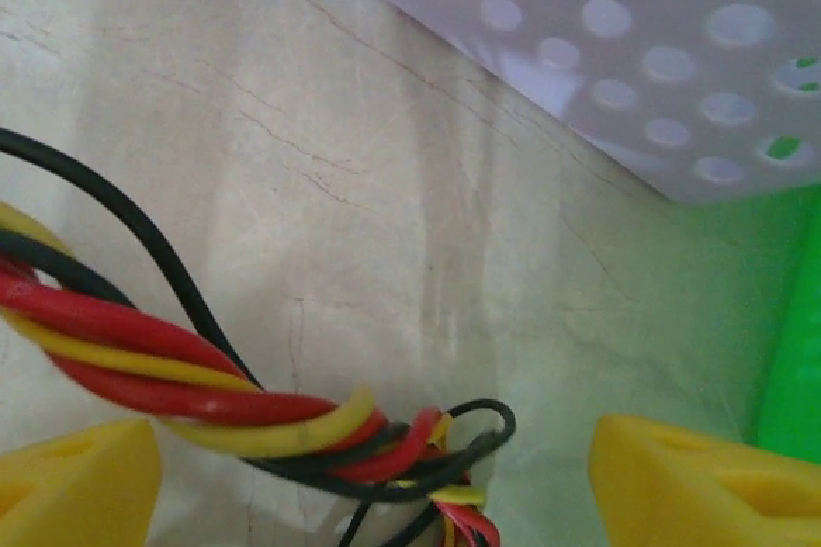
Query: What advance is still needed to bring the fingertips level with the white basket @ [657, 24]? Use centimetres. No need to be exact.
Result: About 3 cm, forward only.
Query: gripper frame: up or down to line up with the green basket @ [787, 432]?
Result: Move the gripper down.
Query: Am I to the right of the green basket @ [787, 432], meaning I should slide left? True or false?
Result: false
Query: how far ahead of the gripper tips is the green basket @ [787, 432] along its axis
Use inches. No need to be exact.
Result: 1 in ahead.
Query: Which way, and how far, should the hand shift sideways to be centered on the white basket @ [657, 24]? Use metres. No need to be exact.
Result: That's 0.05 m to the right.
